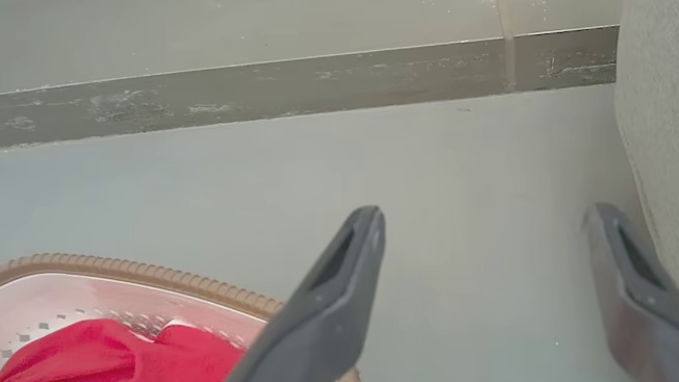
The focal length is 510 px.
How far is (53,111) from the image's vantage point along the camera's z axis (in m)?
0.651

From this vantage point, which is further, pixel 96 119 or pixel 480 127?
pixel 96 119

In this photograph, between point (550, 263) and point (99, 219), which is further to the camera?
point (99, 219)

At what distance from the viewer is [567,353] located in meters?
0.348

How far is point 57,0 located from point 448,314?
0.696 meters

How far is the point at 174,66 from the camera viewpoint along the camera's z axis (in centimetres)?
59.3

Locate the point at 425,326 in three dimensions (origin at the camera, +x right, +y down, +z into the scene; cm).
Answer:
(6.7, 10.7, 40.0)

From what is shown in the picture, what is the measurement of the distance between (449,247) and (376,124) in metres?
0.181

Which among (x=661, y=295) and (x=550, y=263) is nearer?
(x=661, y=295)

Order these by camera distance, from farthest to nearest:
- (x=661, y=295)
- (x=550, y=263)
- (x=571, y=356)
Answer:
(x=550, y=263) > (x=571, y=356) > (x=661, y=295)

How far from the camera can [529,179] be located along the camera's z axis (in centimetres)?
45.4

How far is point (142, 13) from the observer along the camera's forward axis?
694mm

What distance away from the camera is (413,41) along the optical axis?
0.517m

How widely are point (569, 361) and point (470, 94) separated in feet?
0.993

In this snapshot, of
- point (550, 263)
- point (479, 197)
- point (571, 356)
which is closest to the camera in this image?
point (571, 356)

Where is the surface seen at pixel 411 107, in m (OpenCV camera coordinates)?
(0.080, -0.092, 0.559)

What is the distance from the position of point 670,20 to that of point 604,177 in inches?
9.28

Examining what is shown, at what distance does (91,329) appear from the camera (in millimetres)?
353

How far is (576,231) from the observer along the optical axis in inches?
15.96

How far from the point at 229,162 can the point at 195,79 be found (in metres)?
0.095

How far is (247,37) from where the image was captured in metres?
0.597

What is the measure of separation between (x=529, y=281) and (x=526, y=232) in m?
0.048

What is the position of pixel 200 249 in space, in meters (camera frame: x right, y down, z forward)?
(-0.124, 0.054, 0.520)
